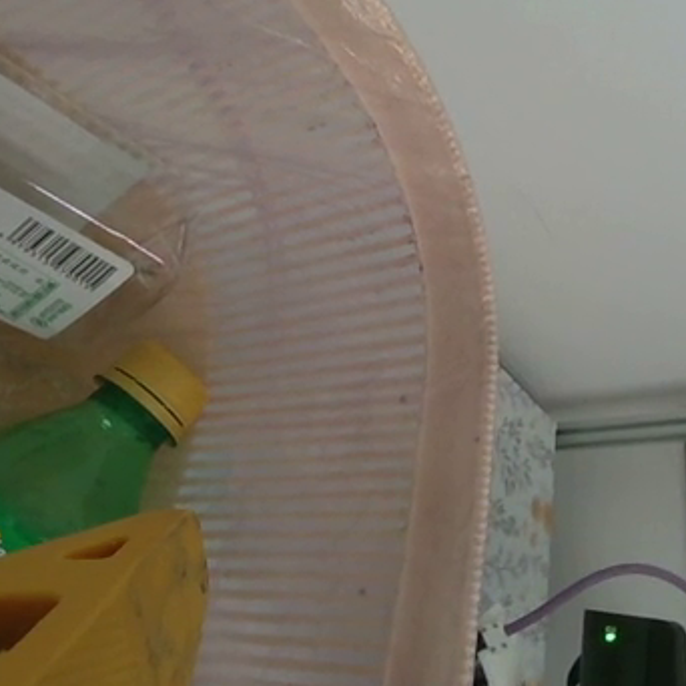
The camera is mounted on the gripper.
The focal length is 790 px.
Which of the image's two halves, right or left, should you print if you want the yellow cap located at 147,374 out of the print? Right.
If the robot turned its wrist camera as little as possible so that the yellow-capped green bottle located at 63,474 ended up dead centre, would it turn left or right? Left.
